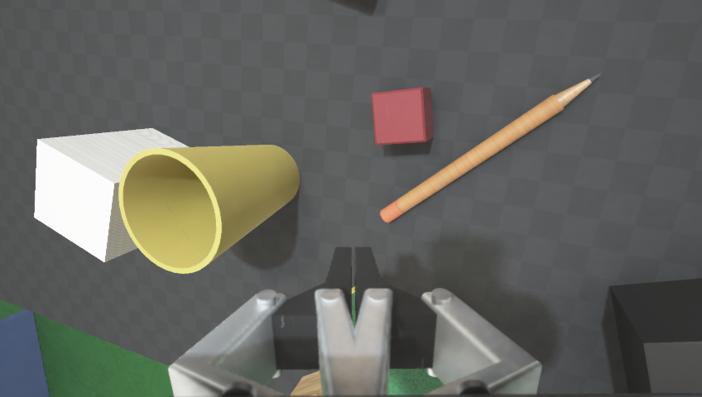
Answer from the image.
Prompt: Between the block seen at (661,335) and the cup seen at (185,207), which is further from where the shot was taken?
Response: the cup

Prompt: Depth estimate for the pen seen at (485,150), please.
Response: 21.9 cm

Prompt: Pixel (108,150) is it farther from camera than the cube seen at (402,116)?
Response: yes

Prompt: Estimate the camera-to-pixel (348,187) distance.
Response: 26.6 cm

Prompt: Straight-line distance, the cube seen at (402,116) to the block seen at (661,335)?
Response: 16.1 cm

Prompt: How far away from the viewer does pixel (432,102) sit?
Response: 23.3 cm

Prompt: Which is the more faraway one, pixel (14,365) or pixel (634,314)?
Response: pixel (14,365)

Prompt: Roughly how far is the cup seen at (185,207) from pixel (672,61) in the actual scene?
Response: 27.9 cm

